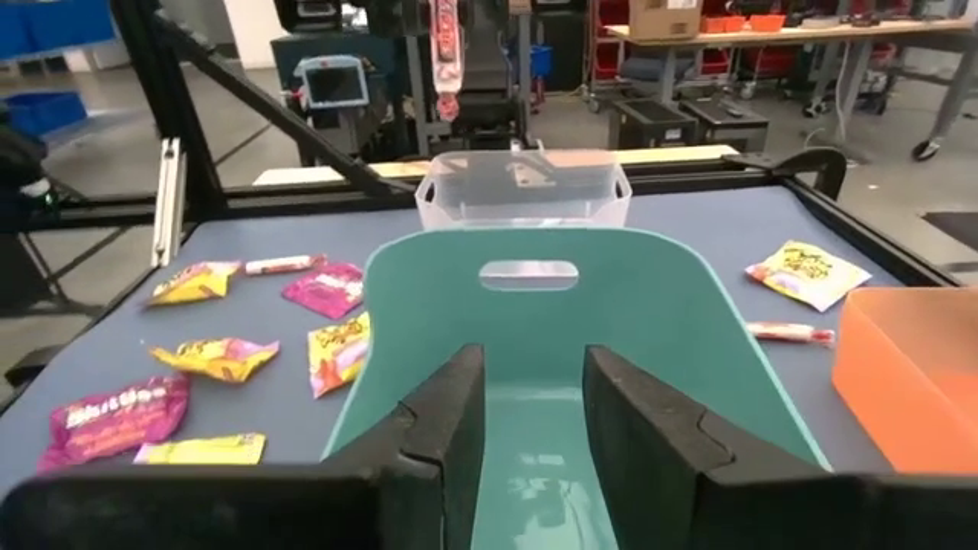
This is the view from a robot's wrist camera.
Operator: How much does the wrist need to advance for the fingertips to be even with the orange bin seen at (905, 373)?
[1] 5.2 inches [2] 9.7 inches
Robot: 1
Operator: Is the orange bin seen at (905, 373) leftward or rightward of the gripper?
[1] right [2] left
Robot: 1
